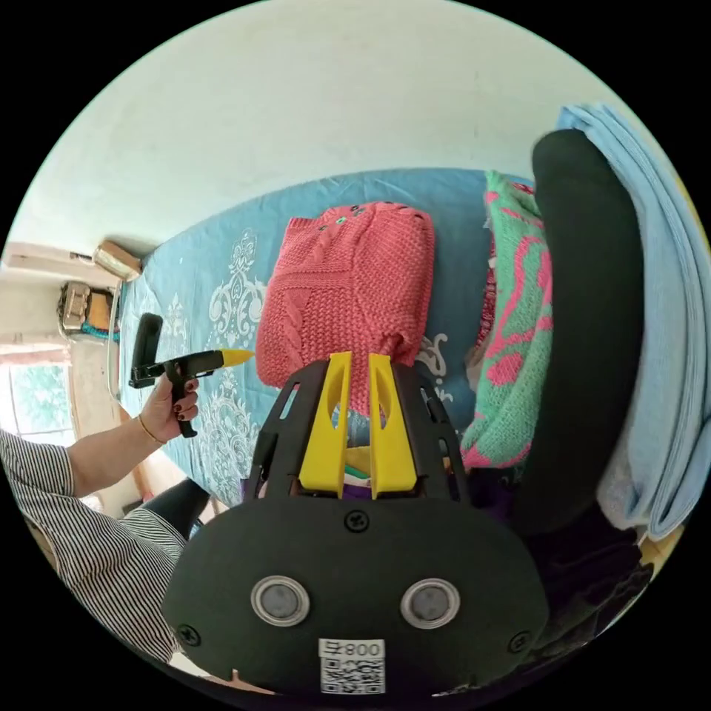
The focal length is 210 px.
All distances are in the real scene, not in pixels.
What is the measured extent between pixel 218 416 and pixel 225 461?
0.494 feet

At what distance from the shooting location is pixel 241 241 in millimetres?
521

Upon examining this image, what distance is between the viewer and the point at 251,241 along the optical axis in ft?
1.674

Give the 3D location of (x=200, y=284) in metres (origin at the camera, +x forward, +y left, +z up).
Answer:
(0.576, 0.560, 0.269)

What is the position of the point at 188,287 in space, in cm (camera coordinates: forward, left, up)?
(59.9, 64.5, 27.4)

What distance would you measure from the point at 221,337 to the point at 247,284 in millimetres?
179

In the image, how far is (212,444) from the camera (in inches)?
21.99

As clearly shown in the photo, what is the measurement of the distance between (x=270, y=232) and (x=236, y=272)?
156 millimetres

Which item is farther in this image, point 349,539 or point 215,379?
point 215,379

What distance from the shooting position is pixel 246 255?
0.515m

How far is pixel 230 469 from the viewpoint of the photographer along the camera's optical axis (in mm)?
532

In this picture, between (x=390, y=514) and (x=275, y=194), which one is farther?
(x=275, y=194)

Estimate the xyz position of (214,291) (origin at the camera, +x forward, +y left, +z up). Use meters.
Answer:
(0.554, 0.468, 0.223)

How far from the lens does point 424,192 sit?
1.170 feet

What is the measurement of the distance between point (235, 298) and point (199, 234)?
419mm

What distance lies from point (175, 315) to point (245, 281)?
437 mm

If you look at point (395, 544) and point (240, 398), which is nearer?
point (395, 544)

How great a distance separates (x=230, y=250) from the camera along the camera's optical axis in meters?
0.533

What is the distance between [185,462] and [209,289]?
2.305ft

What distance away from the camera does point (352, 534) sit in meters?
0.042

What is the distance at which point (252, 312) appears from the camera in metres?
0.507
